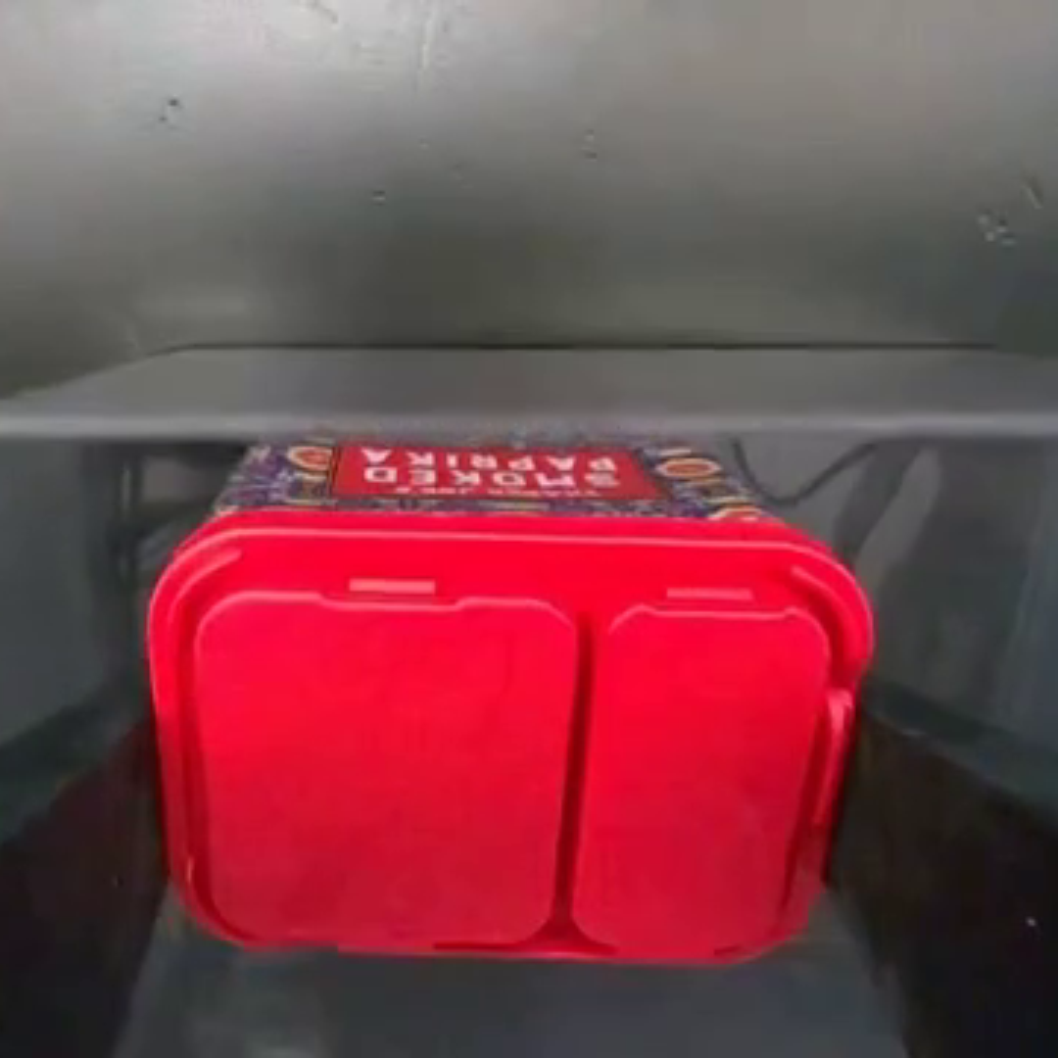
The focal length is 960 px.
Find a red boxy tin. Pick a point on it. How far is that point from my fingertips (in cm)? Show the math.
Where the fingertips would meet: pixel (482, 707), depth ≈ 11.0 cm
Red boxy tin: pixel (512, 650), depth ≈ 8.2 cm
Ahead = object depth - fingertip depth = 8.2 - 11.0 = -2.8 cm
Right of the fingertips ≈ 0.0 cm
Down from the fingertips ≈ -1.0 cm
Distance = √(ahead² + right² + down²) = √((-2.8)² + 0.0² + (-1.0)²) = 3.0 cm
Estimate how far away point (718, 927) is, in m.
0.090
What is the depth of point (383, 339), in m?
0.155
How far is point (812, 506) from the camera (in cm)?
16.6
